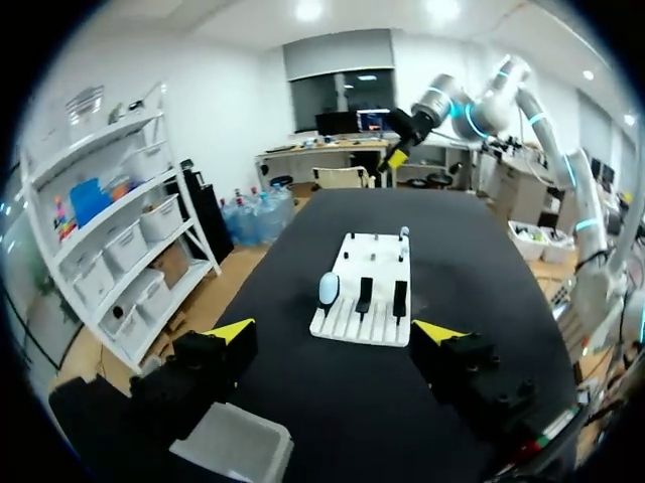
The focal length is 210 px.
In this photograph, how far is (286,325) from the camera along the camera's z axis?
0.339 m

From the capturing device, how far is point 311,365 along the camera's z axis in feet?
0.892

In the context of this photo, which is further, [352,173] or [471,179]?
[471,179]

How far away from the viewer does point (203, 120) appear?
1613mm

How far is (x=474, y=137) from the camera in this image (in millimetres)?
407

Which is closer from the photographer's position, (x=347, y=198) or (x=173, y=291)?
(x=347, y=198)

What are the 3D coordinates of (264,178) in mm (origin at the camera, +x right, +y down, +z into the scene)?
(-903, -896, 2634)

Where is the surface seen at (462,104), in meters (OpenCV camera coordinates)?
(0.326, -0.356, 0.369)

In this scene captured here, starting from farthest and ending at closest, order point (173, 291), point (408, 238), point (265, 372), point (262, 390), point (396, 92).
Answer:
point (396, 92)
point (173, 291)
point (408, 238)
point (265, 372)
point (262, 390)

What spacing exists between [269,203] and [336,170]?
0.669m

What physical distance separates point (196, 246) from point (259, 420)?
6.193ft

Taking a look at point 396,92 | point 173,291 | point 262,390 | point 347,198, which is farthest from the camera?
point 396,92

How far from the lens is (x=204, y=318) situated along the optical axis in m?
1.268

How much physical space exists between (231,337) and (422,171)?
2.869 m

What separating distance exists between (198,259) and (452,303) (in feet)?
6.747

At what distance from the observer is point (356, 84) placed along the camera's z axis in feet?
7.706

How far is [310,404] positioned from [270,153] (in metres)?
2.766

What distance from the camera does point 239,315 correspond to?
0.365 meters

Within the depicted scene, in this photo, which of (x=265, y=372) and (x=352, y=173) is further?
(x=352, y=173)

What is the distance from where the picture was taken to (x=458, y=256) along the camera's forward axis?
428mm

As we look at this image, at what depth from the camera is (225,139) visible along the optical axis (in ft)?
6.479

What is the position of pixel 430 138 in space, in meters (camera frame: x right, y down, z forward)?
(1.276, -1.392, 2.281)

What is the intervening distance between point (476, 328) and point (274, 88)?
3589mm
